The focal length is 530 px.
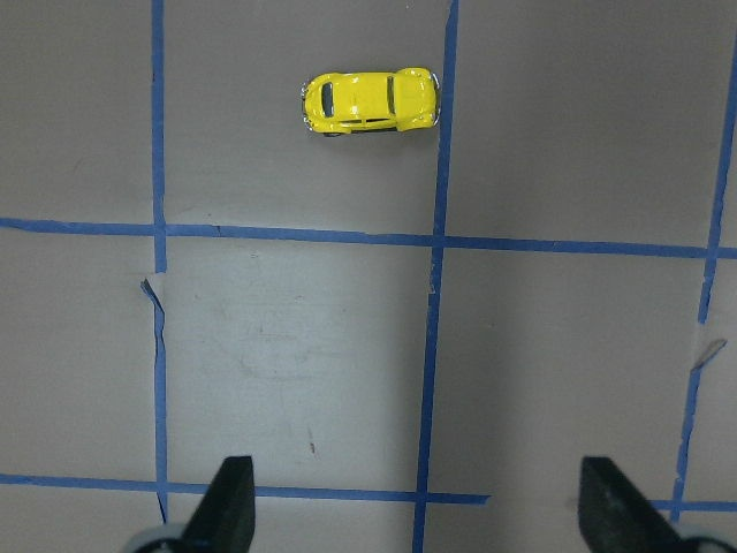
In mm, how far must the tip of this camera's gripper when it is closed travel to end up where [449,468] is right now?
361

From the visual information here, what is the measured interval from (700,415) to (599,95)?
0.305 m

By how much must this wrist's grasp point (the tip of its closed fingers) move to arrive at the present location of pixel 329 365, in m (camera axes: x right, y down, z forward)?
(-0.051, 0.023, 0.319)

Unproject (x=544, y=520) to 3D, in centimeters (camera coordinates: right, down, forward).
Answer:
(16.2, 23.2, 50.4)

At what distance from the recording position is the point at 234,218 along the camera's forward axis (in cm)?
46.0

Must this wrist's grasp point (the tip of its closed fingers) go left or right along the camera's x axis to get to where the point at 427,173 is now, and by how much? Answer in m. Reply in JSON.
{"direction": "right", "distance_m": 0.035}

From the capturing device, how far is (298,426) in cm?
48.8

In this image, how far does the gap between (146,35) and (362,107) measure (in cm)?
19.0

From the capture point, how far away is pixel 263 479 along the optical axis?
1.625 ft

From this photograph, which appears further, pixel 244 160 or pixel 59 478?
pixel 59 478

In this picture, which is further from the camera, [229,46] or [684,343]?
[684,343]

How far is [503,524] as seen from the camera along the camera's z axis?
504 mm

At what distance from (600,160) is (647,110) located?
0.185ft

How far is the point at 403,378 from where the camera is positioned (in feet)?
1.581

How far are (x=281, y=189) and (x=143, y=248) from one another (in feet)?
0.429

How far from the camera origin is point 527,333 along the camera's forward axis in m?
0.477

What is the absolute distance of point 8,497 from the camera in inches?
19.49

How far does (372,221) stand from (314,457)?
224 millimetres

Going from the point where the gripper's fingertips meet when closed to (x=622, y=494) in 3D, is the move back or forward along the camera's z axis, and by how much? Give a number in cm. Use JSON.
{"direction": "back", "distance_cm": 3.8}

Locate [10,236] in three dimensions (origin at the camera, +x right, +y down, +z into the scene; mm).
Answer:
(-314, -34, 459)

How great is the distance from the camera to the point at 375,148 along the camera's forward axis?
0.454 metres

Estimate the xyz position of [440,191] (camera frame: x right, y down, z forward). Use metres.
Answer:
(0.058, -0.072, 0.458)

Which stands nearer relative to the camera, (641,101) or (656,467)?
(641,101)

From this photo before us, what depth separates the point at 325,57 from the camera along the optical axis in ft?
1.452

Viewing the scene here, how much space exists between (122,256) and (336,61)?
248 mm
